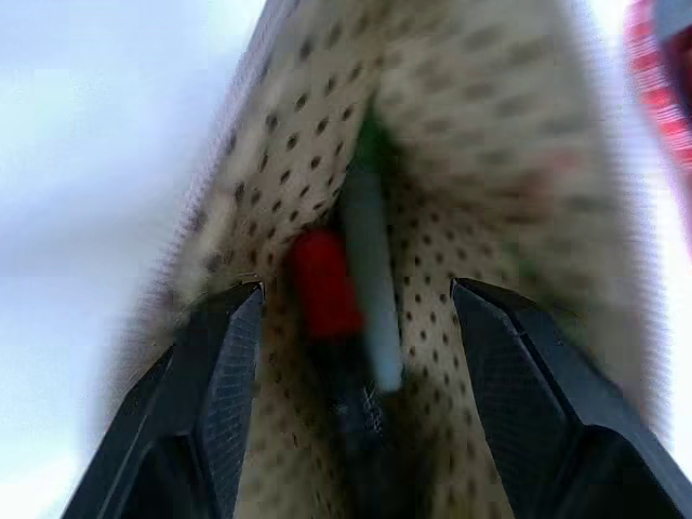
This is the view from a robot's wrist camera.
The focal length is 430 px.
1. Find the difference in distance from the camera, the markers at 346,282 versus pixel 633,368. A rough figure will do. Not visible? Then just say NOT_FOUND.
approximately 85 millimetres
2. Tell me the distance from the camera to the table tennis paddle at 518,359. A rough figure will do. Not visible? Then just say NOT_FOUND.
NOT_FOUND
